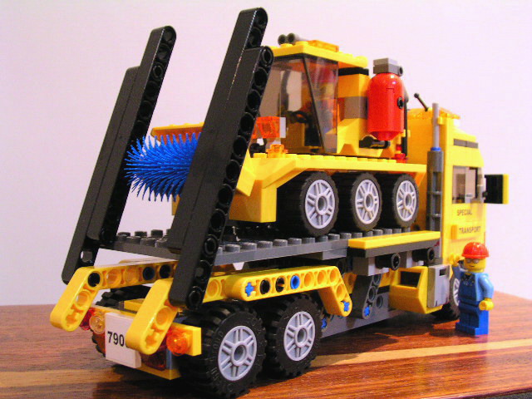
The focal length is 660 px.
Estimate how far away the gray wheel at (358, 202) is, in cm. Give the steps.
Edge pixels: (357, 173), (357, 231)
Physical size ≈ 2.4 cm
Size in pixels = 231 − 173 = 58 px
Depth = focal length × physical size ÷ size in pixels = 660 × 2.4 ÷ 58 = 27.3 cm
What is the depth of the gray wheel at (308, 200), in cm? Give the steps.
Edge pixels: (313, 171), (313, 237)
Physical size ≈ 2.5 cm
Size in pixels = 237 − 171 = 66 px
Depth = focal length × physical size ÷ size in pixels = 660 × 2.5 ÷ 66 = 25.0 cm
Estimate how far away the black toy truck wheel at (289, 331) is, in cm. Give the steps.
Edge pixels: (292, 295), (292, 378)
Physical size ≈ 3.1 cm
Size in pixels = 378 − 295 = 83 px
Depth = focal length × physical size ÷ size in pixels = 660 × 3.1 ÷ 83 = 24.7 cm
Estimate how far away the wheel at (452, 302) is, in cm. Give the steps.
Edge pixels: (458, 279), (437, 320)
Physical size ≈ 2.4 cm
Size in pixels = √((458 − 437)² + (320 − 279)²) = 46 px
Depth = focal length × physical size ÷ size in pixels = 660 × 2.4 ÷ 46 = 34.4 cm
